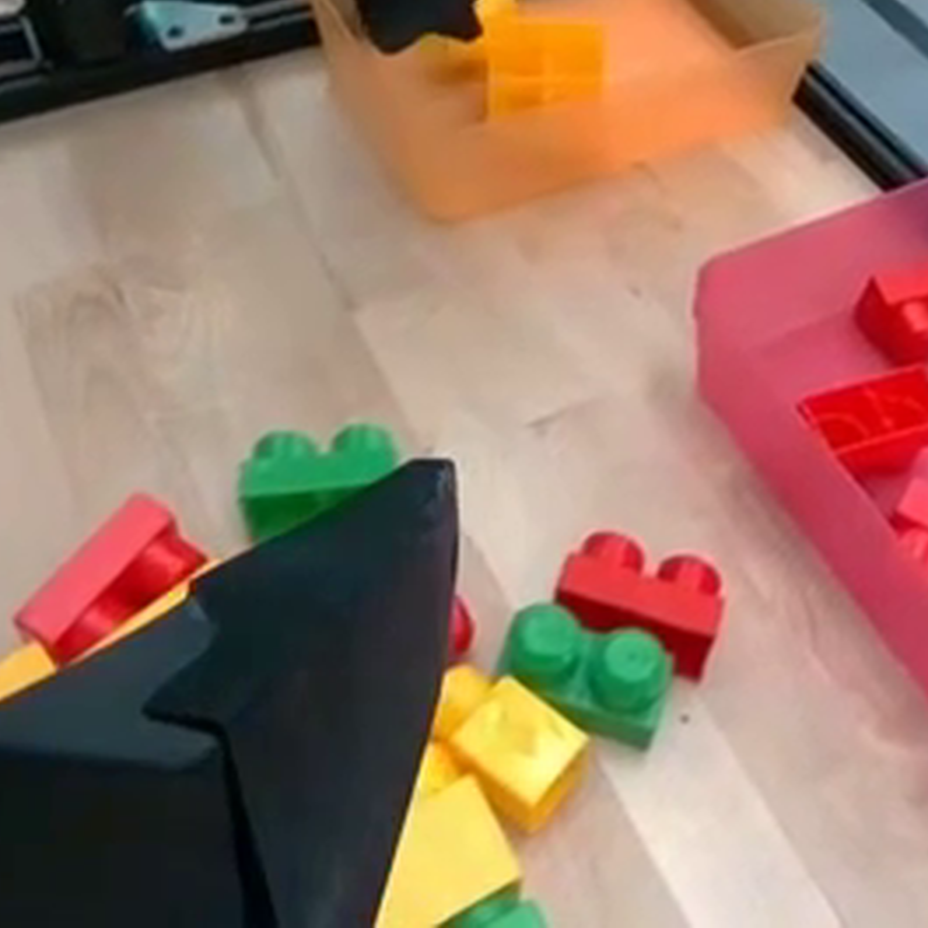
Q: What's the minimum gripper opening that fits around the yellow block at (520, 740)? Report lengths in mm.
A: 43 mm.
Q: Give me the depth of the yellow block at (520, 740). Report lengths in mm.
A: 391 mm.
Q: How far is the brick at (611, 597) from me, looking through this camera? Report lengths in mm.
A: 428 mm.
